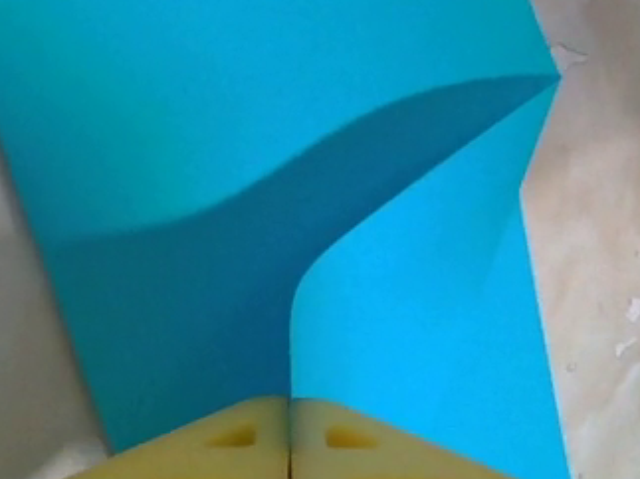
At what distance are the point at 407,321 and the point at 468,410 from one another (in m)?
0.028

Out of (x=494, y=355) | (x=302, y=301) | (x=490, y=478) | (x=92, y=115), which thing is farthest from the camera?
(x=494, y=355)

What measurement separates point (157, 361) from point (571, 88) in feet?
0.373

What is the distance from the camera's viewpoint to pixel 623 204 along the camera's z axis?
0.194 metres

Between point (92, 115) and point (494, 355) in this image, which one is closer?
point (92, 115)

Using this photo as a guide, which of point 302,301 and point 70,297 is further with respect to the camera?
point 302,301

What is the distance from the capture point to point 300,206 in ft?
0.397

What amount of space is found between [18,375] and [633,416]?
0.546ft

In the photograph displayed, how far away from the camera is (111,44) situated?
3.81 inches

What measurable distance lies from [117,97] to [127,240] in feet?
0.061

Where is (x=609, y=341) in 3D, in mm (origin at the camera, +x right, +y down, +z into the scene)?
(70, 24, 197)

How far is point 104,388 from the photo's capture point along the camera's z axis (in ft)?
0.336

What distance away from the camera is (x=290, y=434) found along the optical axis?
0.274 ft

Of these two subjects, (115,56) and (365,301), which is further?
(365,301)

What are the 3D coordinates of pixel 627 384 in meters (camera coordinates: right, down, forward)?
(0.078, 0.036, 0.206)

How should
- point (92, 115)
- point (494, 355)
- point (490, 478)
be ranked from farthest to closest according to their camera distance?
point (494, 355), point (92, 115), point (490, 478)

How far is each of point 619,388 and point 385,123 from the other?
111 mm

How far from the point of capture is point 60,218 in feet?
0.313

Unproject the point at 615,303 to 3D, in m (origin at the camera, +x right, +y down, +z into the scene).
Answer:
(0.072, 0.015, 0.197)

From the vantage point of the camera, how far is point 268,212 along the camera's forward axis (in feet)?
0.385

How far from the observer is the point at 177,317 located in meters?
0.109

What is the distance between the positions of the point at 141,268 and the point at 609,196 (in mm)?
127

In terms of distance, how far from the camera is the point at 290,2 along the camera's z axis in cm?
11.5
